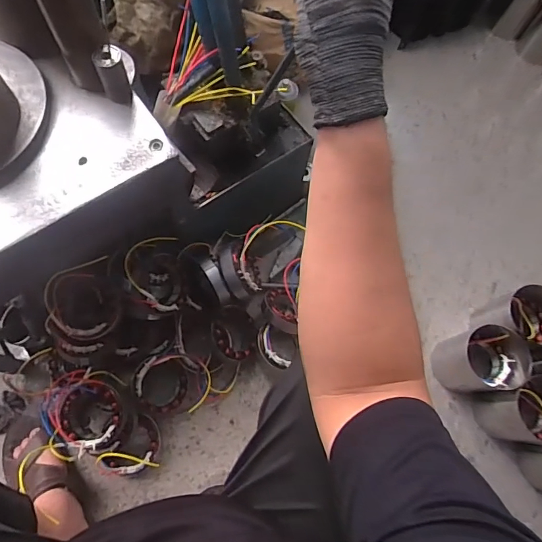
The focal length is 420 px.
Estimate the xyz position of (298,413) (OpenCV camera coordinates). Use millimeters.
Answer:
(30, 156, 477)

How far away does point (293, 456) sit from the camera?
0.475 m

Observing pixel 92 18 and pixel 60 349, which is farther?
pixel 60 349

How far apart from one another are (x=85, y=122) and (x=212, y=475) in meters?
0.690

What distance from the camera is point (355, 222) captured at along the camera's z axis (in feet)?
1.136

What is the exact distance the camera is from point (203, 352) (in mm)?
959

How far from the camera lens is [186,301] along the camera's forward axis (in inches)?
33.49

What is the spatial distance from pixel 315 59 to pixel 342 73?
21mm

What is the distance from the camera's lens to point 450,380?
926 millimetres

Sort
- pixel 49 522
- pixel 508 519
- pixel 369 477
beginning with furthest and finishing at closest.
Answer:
pixel 49 522, pixel 369 477, pixel 508 519

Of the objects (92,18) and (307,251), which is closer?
(307,251)

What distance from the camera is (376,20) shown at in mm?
292

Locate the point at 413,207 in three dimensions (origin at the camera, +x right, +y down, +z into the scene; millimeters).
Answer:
(374, -167, 1123)

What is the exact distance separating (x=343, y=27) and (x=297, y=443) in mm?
401

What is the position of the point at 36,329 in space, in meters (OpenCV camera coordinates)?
(-0.450, 0.112, 0.802)

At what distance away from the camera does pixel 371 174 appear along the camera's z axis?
0.334 meters

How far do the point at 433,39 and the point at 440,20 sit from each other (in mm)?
54

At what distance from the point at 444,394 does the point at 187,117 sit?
76.9cm

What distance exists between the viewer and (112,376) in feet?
2.672

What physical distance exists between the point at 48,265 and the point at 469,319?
880 millimetres

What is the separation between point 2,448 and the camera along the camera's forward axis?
824 millimetres

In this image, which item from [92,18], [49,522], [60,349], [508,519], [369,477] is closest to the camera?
[508,519]

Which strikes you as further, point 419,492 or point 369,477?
point 369,477
